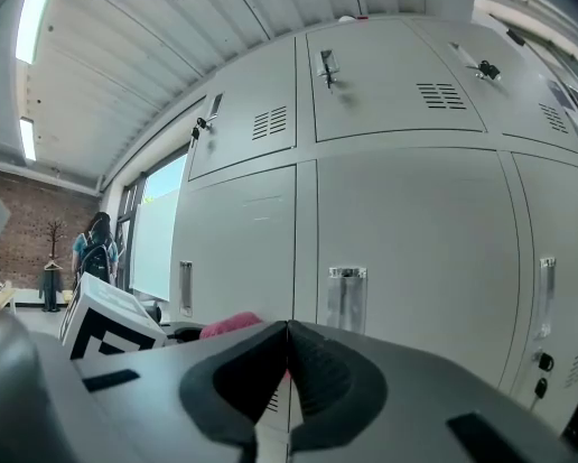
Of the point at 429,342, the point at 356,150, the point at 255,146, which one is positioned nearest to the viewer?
the point at 429,342

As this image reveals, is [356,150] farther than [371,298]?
Yes

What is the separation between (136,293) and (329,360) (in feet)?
10.45

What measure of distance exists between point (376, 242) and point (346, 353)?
0.14 meters

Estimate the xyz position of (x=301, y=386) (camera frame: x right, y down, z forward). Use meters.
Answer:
(0.008, 0.094, 0.080)

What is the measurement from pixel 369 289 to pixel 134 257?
3000 millimetres

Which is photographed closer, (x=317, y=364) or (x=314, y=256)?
(x=317, y=364)

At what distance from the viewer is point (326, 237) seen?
20.4 centimetres

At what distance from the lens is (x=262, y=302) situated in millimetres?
222

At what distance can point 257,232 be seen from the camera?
0.25 m

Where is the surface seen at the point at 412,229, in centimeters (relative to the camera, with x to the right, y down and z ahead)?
(13.9, -0.4, 16.6)

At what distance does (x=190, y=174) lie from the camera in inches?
13.77

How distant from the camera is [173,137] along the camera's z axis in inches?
61.49

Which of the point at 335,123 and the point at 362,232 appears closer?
the point at 362,232

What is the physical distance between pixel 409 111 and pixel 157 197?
2.55 metres

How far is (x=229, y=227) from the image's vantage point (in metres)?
0.27

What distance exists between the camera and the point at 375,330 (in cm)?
16.0

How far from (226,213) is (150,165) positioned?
2.74 meters

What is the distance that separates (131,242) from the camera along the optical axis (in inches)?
79.35

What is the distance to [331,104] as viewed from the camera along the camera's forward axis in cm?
23.8

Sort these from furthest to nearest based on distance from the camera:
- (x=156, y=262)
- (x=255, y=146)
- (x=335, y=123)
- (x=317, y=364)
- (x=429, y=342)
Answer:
(x=156, y=262), (x=255, y=146), (x=335, y=123), (x=429, y=342), (x=317, y=364)

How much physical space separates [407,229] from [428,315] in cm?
9.9

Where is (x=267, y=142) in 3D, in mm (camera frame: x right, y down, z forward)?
(-37, -152, 273)
